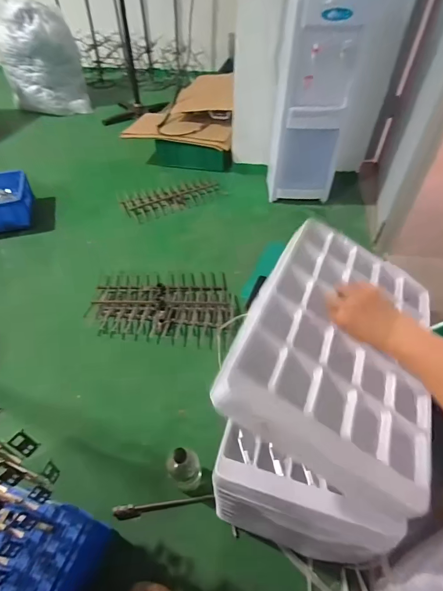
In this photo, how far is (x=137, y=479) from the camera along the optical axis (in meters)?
0.811

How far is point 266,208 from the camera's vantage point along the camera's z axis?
1.792m

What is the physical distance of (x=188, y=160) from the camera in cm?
180.7

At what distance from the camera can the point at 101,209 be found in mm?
1659

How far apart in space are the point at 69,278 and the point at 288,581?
1.287 metres

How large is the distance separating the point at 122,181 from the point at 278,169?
797mm

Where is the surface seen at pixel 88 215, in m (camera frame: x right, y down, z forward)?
(-0.632, -0.374, 1.609)

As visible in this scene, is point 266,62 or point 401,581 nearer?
point 401,581

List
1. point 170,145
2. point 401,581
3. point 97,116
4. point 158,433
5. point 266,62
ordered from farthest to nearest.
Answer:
point 97,116 > point 170,145 > point 266,62 > point 158,433 > point 401,581

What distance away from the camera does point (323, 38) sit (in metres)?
1.210

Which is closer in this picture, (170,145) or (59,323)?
(59,323)

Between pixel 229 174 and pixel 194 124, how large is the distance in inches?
13.09

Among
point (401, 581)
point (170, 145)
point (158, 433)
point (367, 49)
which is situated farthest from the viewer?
point (170, 145)

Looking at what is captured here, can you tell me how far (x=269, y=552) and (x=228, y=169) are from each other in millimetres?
1599

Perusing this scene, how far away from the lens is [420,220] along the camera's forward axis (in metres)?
1.800

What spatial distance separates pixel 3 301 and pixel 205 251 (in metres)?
0.934

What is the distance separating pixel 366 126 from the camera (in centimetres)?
164.2

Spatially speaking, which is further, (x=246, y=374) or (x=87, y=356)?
(x=87, y=356)

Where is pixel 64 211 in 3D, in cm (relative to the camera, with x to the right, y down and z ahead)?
(-72.8, -38.2, 156.3)

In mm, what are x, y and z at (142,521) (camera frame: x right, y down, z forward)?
(-187, 534, 752)

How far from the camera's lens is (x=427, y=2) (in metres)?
1.475

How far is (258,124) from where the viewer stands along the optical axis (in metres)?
1.715

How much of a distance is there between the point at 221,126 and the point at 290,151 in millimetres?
463
